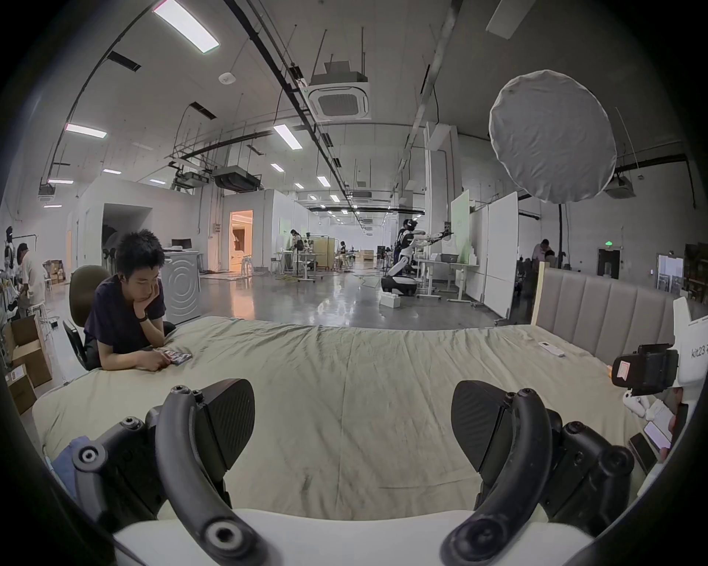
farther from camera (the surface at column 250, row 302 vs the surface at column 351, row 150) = the surface at column 351, row 150
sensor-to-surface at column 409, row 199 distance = 680 centimeters
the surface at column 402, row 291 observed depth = 394 centimeters
